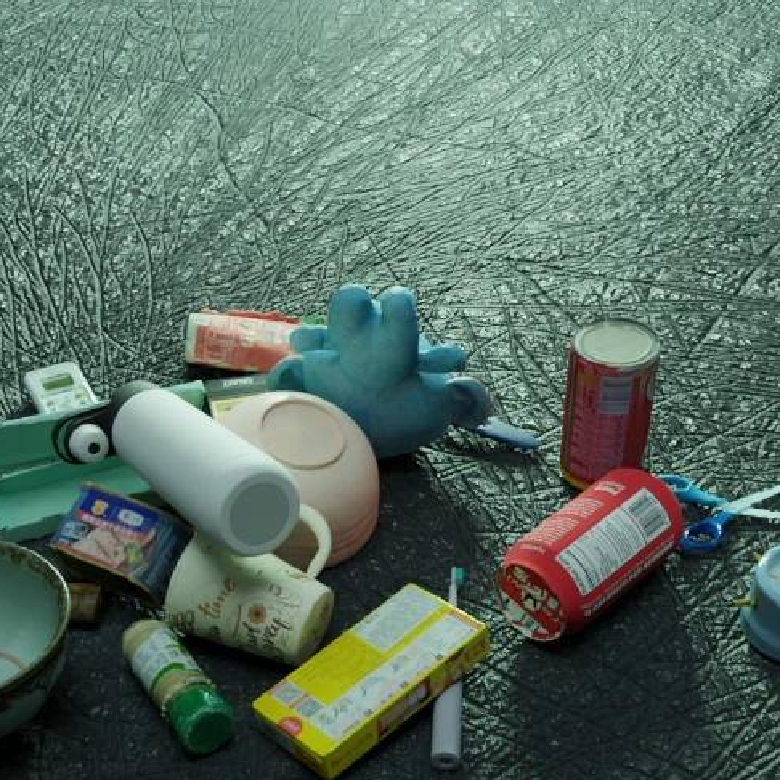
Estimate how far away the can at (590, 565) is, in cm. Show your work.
Edges: (507, 620), (671, 489)
Physical span across the line of sight: about 14.9 cm
Span in pixels = sqrt((671 - 507)^2 + (620 - 489)^2) = 210 px
Focal length: about 1470 px
Distance = focal length * physical span / span in pixels = 1470 * 14.9 / 210 = 104.3 cm
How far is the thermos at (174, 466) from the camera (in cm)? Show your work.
Edges: (71, 414), (290, 535)
Physical span across the line of sight: about 17.7 cm
Span in pixels = sqrt((290 - 71)^2 + (535 - 414)^2) = 250 px
Distance = focal length * physical span / span in pixels = 1470 * 17.7 / 250 = 104.1 cm
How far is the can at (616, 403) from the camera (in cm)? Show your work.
Edges: (602, 319), (585, 488)
Physical span across the line of sight: about 13.1 cm
Span in pixels = sqrt((602 - 585)^2 + (488 - 319)^2) = 170 px
Distance = focal length * physical span / span in pixels = 1470 * 13.1 / 170 = 113.3 cm
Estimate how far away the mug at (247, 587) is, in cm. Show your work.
Edges: (164, 597), (334, 597)
Physical span across the line of sight: about 12.0 cm
Span in pixels = 334 - 164 = 170 px
Distance = focal length * physical span / span in pixels = 1470 * 12.0 / 170 = 103.8 cm
